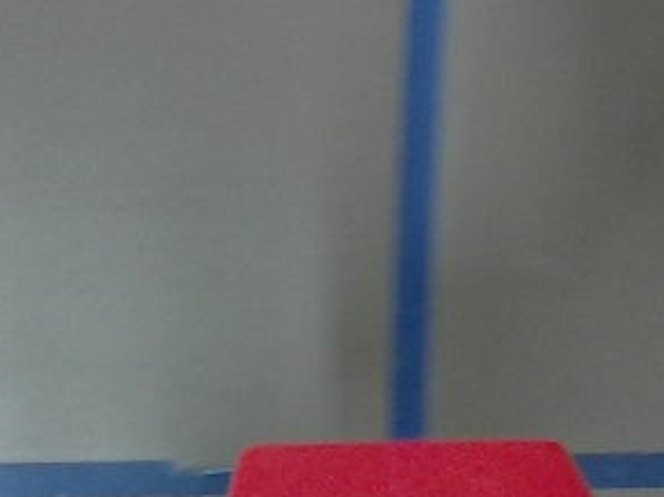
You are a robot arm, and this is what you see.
Operator: Need the closer of the spot at pixel [108, 40] and the spot at pixel [493, 459] to the camera.
Robot: spot at pixel [493, 459]
Operator: Depth reading at the spot at pixel [422, 223] in cm? Number only.
Robot: 29.7
Operator: Please tell me the depth of the spot at pixel [552, 303] as seen from the camera. In cm, please. Number only.
Robot: 30.2
Operator: The spot at pixel [422, 223] from the spot at pixel [415, 264], distance in cm? Number only.
Robot: 1.2
Operator: Depth estimate for the spot at pixel [415, 264], please. In cm, please. Number only.
Robot: 29.8
